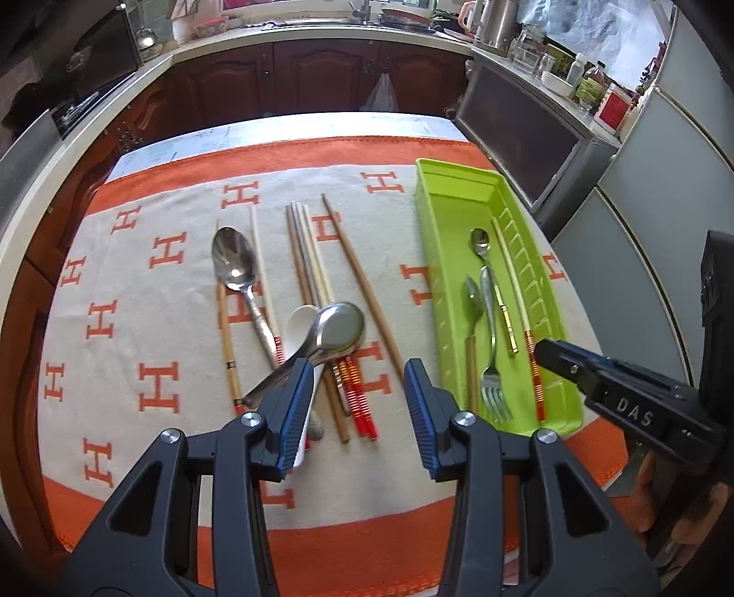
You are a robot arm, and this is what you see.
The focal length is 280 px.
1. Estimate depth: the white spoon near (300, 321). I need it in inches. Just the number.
8.7
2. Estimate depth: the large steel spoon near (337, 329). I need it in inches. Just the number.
8.3
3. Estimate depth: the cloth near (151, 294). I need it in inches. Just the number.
9.0
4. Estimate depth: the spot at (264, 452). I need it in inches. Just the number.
2.7
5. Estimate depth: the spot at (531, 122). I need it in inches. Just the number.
24.1
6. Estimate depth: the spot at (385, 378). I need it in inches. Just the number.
8.4
